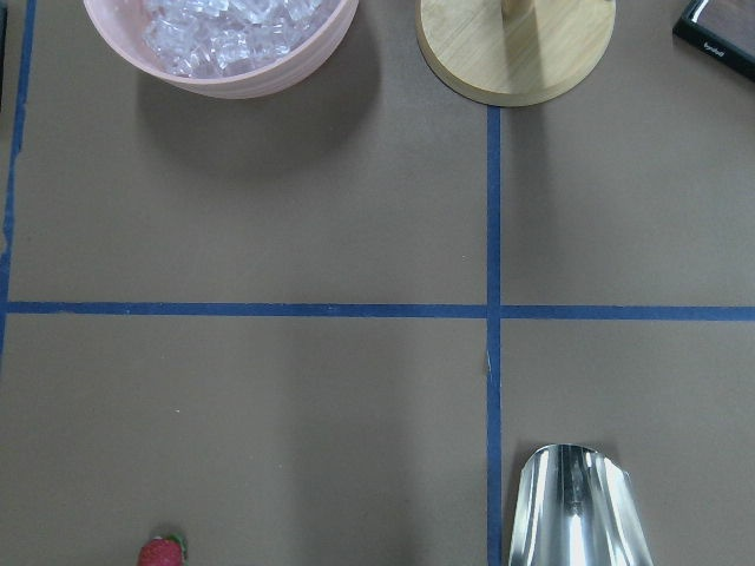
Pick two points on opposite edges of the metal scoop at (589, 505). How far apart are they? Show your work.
Physical size ≈ 7.9 cm
Endpoints: (517, 505), (634, 505)
Size in the image = 634 - 517 = 117 px
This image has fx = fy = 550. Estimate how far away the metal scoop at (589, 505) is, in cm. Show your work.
Depth = focal length * physical size / size in the image = 550 * 7.9 / 117 = 37.1 cm
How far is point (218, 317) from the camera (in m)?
0.433
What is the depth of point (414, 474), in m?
0.404
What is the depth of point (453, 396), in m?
0.407
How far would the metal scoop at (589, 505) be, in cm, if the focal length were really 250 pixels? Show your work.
Depth = focal length * physical size / size in the image = 250 * 7.9 / 117 = 16.9 cm
